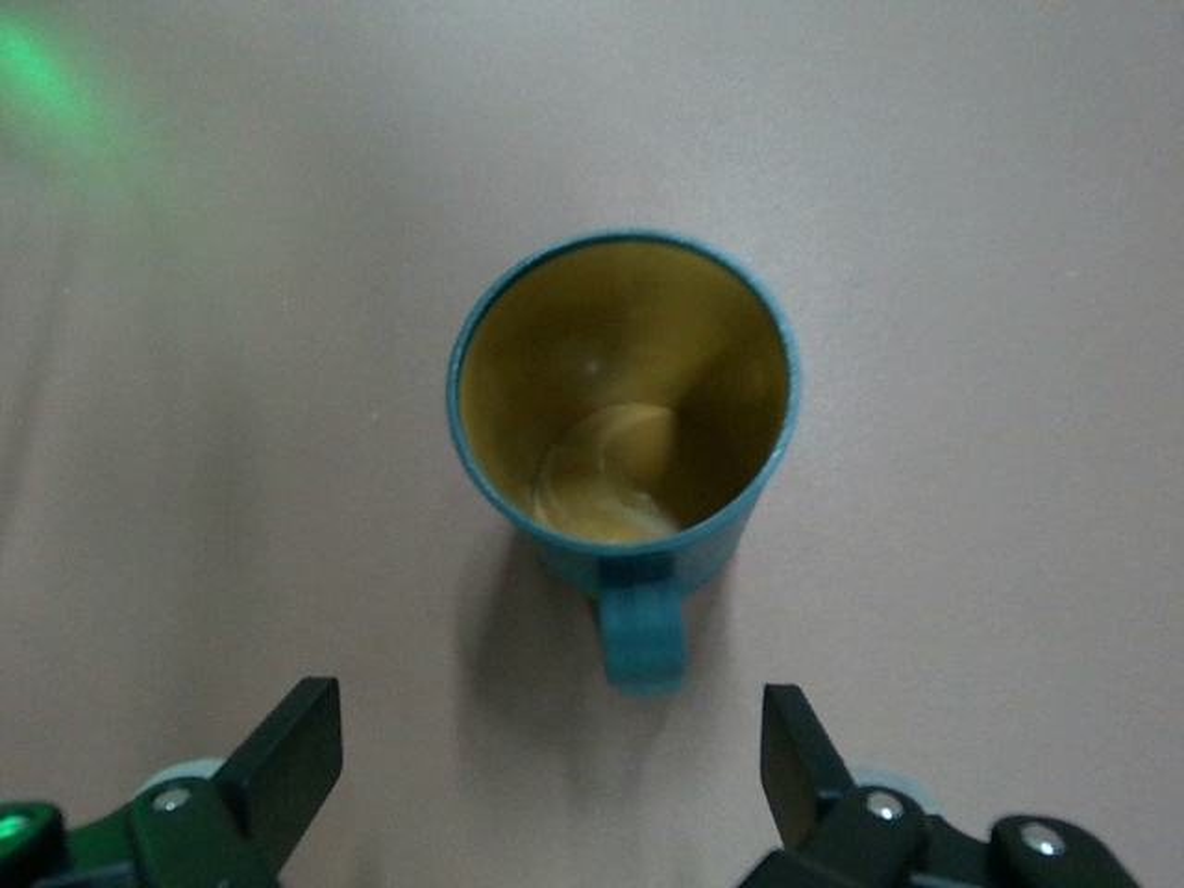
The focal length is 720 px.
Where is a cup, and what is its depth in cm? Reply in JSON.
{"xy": [626, 378], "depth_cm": 24.5}
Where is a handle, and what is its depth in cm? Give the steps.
Pixel: (642, 642)
Endpoints: (601, 642), (684, 636)
Apparent size = √((684 - 601)² + (642 - 636)²) = 83 px
True size ≈ 1.8 cm
Distance from the camera = focal length × true size / apparent size = 720 × 1.8 / 83 = 15.6 cm
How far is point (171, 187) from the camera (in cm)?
32.7
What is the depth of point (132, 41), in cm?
36.7
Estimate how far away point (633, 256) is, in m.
0.18
